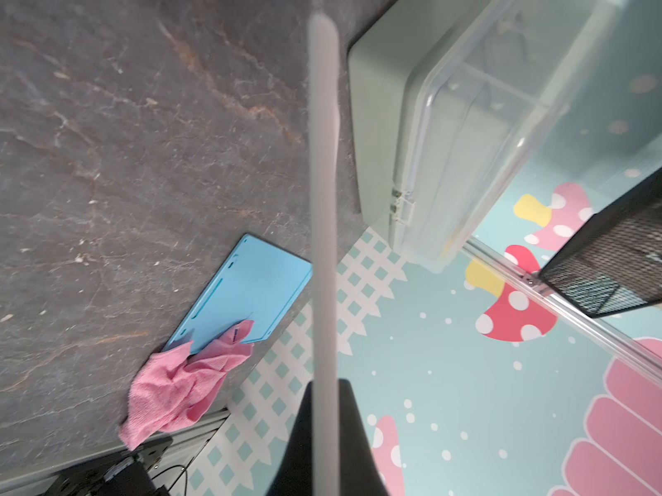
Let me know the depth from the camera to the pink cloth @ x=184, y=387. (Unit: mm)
around 386 mm
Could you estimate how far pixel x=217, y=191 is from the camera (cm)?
around 27.9 cm
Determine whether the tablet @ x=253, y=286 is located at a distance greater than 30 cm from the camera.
yes
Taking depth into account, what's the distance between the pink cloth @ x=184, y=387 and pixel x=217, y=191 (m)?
around 0.273 m
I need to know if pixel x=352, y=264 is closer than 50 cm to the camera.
no
